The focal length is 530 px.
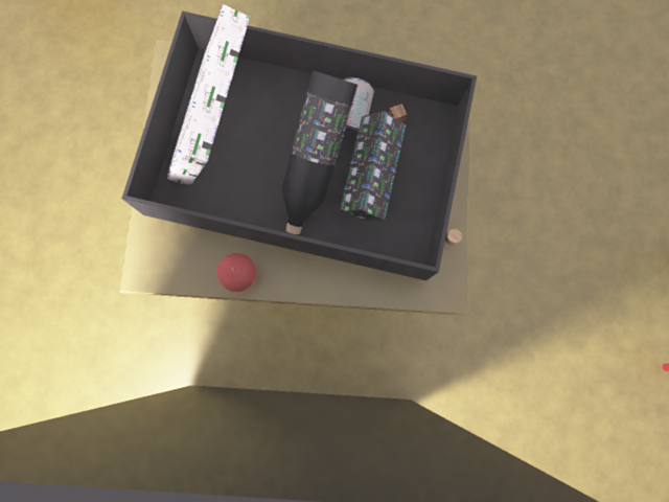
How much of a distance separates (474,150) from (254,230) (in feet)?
3.84

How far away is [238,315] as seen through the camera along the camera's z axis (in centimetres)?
176.5

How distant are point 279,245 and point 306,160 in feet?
0.61

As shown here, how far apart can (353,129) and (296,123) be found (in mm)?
143

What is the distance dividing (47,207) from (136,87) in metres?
0.53

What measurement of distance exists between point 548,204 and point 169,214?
136.9cm

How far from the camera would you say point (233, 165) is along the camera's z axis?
3.643 ft

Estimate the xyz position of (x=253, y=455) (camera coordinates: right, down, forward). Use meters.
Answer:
(-0.102, 0.257, 0.659)

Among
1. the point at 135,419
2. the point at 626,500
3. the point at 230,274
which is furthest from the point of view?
the point at 626,500

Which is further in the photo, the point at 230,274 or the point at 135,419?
the point at 230,274

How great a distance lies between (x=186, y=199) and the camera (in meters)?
1.09

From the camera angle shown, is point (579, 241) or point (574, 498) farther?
point (579, 241)

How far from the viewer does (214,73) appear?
36.61 inches

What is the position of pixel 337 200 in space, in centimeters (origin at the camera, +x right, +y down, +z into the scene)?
(0.5, -10.6, 110.0)

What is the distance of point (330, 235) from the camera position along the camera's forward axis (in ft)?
3.56

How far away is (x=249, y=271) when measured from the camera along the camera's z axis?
101.0 cm

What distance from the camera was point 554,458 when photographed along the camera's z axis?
5.566ft

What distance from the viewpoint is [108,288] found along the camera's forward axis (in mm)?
1774

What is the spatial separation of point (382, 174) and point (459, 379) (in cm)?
97.4

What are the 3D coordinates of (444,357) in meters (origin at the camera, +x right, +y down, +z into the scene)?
(0.368, 0.354, 1.751)

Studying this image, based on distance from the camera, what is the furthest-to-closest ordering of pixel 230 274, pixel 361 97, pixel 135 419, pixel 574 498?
pixel 361 97, pixel 230 274, pixel 135 419, pixel 574 498

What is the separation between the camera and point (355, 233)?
3.567 feet

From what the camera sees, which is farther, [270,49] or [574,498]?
[270,49]
